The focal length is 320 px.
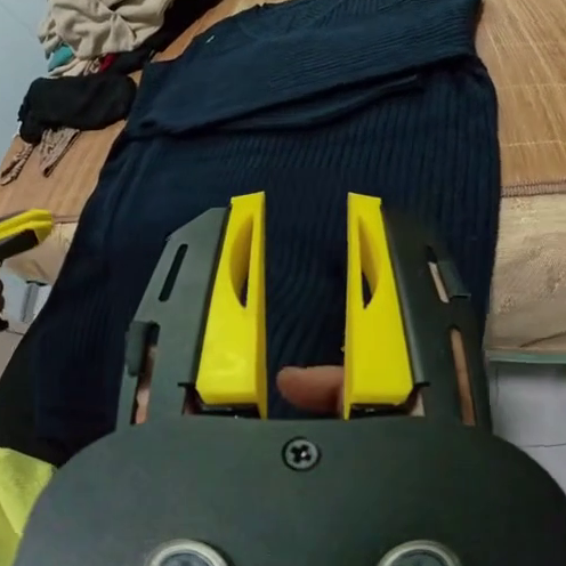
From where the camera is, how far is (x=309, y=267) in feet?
0.78

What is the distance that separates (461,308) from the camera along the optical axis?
76mm

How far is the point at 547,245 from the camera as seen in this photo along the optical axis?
166mm

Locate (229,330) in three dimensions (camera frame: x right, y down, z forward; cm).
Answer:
(-1.3, 1.2, 7.7)

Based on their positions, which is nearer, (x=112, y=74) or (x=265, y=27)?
(x=265, y=27)

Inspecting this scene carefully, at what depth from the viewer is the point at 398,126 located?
0.23m

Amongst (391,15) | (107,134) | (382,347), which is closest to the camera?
(382,347)

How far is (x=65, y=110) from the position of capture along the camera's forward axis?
0.59m

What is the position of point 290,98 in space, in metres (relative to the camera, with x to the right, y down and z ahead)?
(0.005, -0.182, 0.280)

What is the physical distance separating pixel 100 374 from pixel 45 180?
1.899 ft

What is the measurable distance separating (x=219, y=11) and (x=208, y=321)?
2.370 feet

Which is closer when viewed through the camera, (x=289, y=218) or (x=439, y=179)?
(x=439, y=179)

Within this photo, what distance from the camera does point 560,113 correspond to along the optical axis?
6.58 inches

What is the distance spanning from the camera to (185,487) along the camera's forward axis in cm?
4.9

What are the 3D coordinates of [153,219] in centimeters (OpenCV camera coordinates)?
(-14.6, -6.6, 33.6)

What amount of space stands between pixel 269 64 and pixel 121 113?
35.0 cm

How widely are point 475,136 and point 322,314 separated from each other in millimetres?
174

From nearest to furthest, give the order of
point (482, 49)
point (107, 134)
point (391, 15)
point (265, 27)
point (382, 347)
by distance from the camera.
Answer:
point (382, 347)
point (482, 49)
point (391, 15)
point (265, 27)
point (107, 134)

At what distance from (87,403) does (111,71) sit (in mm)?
749

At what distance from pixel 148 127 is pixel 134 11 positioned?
0.42 m

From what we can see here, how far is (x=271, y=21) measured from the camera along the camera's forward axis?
0.38m

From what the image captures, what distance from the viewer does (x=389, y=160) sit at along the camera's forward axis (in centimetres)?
22.4

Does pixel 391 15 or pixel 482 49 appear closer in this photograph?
pixel 482 49
